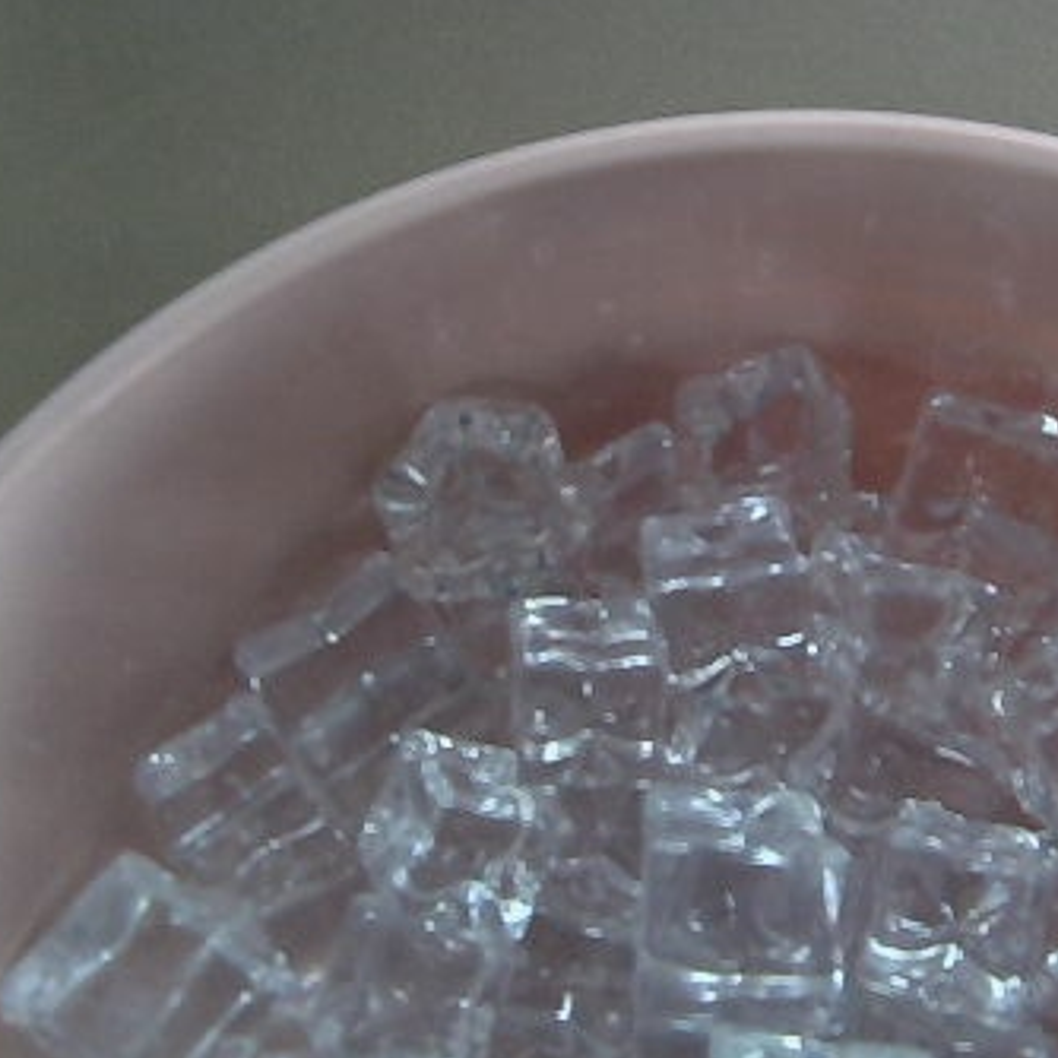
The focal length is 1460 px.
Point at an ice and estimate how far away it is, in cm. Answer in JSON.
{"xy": [476, 511], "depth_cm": 18.3}
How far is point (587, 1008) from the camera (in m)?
0.179
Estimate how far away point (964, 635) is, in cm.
18.4
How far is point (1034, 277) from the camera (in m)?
0.150
